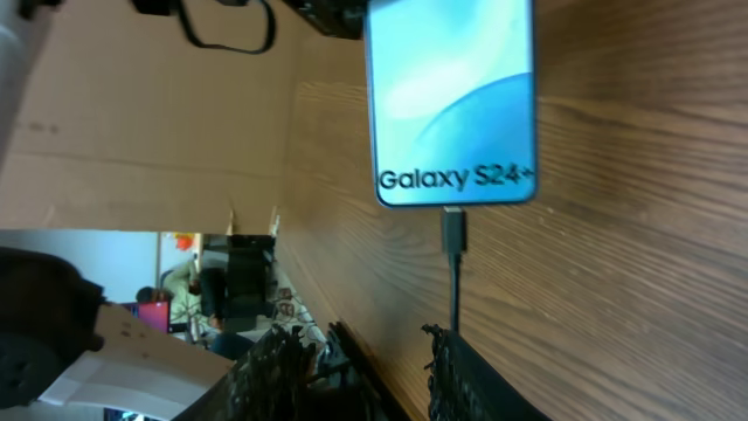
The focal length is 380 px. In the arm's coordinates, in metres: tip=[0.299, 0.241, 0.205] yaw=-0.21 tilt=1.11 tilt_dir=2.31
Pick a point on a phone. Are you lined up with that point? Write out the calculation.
Phone: at (450, 47)
Spot straight below the gripper: (708, 297)
Offset right in the image: about -0.033 m
Offset up in the image: about 0.115 m
Image right, in the arm's axes = (cos(yaw), sin(yaw)) = (cos(-0.21), sin(-0.21)) = (0.978, -0.208)
Image up, in the arm's axes = (-sin(yaw), cos(yaw)) = (0.208, 0.978)
Move = offset right * image right + offset up * image up = -0.033 * (0.978, -0.208) + 0.115 * (0.208, 0.978) = (-0.008, 0.119) m
Goal = tip + move = (0.299, 0.241) + (-0.008, 0.119) = (0.291, 0.360) m
Length of the move = sqrt((-0.008)^2 + 0.119^2) = 0.119 m
Lined up (within 0.02 m)? 0.119 >= 0.02, so no
